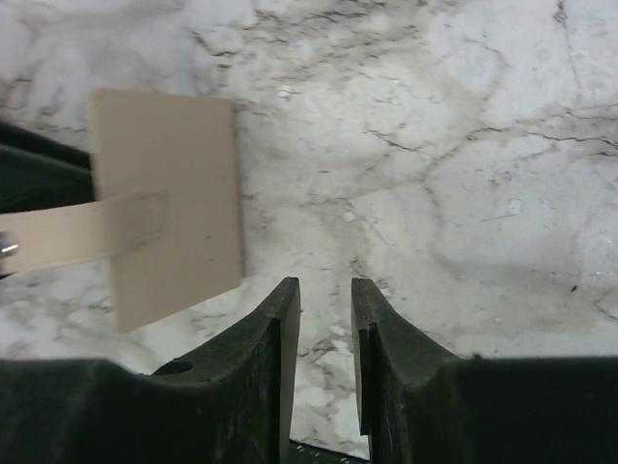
From the lens, pixel (351, 155) is about 21.6 centimetres away.
Straight-line distance, pixel (351, 155) to pixel (317, 328): 10.2 centimetres.
Relative to pixel (597, 190), pixel (430, 255) is further back by 3.6 centimetres.
In camera coordinates, pixel (317, 328) has a depth of 24.7 centimetres.
Along the camera's viewing axis, pixel (396, 227) is 21.5 centimetres out.
